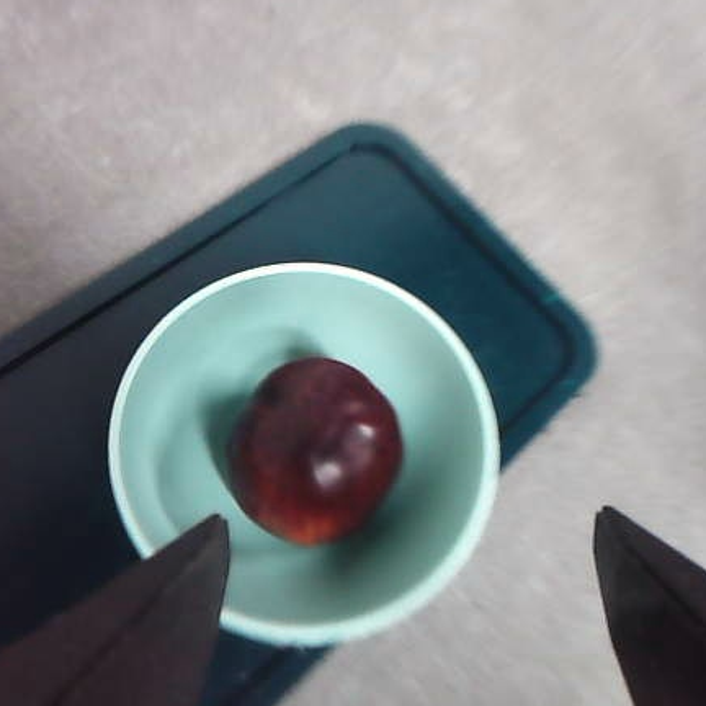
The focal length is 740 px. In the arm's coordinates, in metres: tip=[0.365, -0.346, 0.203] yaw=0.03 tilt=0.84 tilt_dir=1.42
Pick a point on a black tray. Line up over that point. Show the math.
Black tray: pixel (0, 531)
Spot straight below the gripper: (345, 618)
Gap right in the image ≈ -0.114 m
Gap up in the image ≈ 0.031 m
Image right, in the arm's axes = (cos(yaw), sin(yaw)) = (cos(0.03), sin(0.03)) = (1.000, 0.030)
Image up, in the arm's axes = (-sin(yaw), cos(yaw)) = (-0.030, 1.000)
Move = gap right × image right + gap up × image up = -0.114 × (1.000, 0.030) + 0.031 × (-0.030, 1.000) = (-0.115, 0.028) m
New position = tip + move = (0.365, -0.346) + (-0.115, 0.028) = (0.250, -0.318) m
Length of the move = √((-0.115)² + 0.028²) = 0.118 m
Lined up before the move (within 0.02 m)? 0.118 ≥ 0.02, so no
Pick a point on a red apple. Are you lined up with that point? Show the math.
Red apple: pixel (316, 438)
Spot straight below the gripper: (345, 618)
Gap right in the image ≈ -0.012 m
Gap up in the image ≈ 0.052 m
Image right, in the arm's axes = (cos(yaw), sin(yaw)) = (cos(0.03), sin(0.03)) = (1.000, 0.030)
Image up, in the arm's axes = (-sin(yaw), cos(yaw)) = (-0.030, 1.000)
Move = gap right × image right + gap up × image up = -0.012 × (1.000, 0.030) + 0.052 × (-0.030, 1.000) = (-0.014, 0.052) m
New position = tip + move = (0.365, -0.346) + (-0.014, 0.052) = (0.351, -0.294) m
Length of the move = √((-0.014)² + 0.052²) = 0.054 m
Lined up (within 0.02 m)? 0.054 ≥ 0.02, so no
